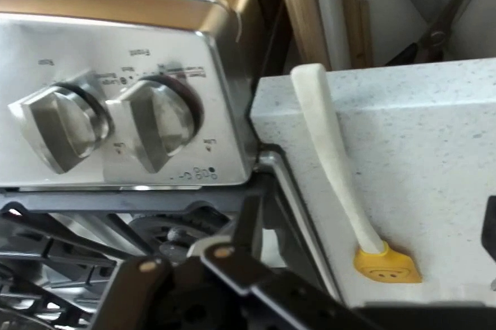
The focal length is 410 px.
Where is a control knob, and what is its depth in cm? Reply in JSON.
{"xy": [153, 118], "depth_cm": 24.6}
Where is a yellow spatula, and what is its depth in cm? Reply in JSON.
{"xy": [385, 266], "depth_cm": 40.4}
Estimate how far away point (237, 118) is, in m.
0.27
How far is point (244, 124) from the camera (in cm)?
27.7
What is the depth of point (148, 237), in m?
0.45
